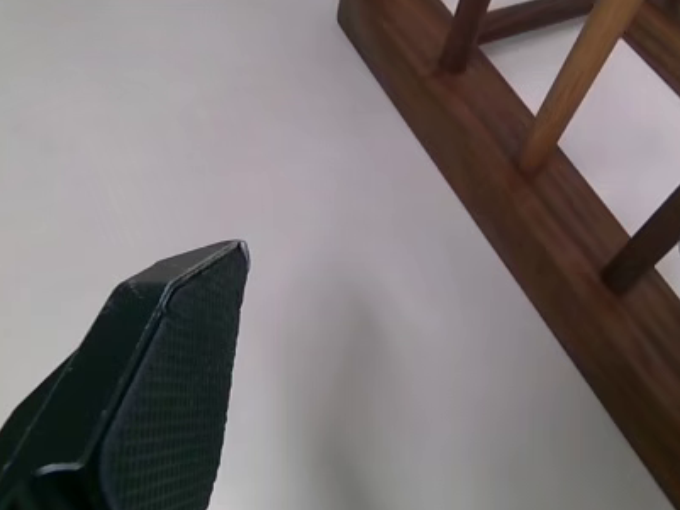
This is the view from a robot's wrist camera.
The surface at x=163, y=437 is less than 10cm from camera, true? Yes.
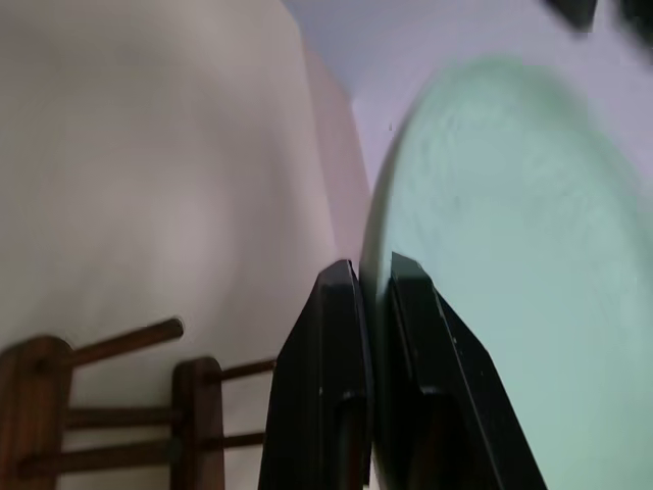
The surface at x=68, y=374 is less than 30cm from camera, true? Yes.
